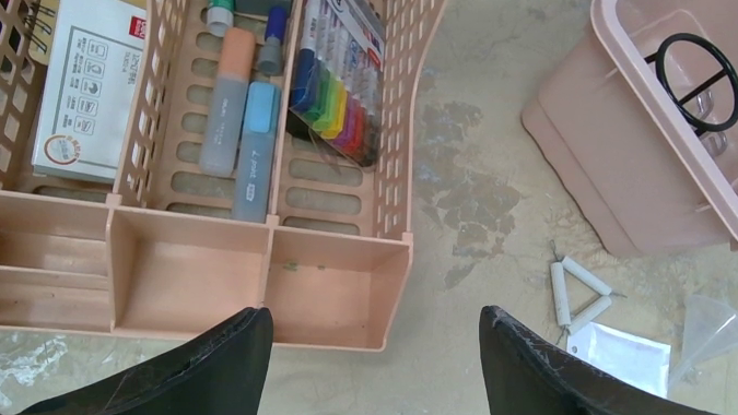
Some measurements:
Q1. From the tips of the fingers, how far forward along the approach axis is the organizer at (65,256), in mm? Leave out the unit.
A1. 107

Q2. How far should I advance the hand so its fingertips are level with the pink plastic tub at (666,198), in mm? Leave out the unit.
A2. 175

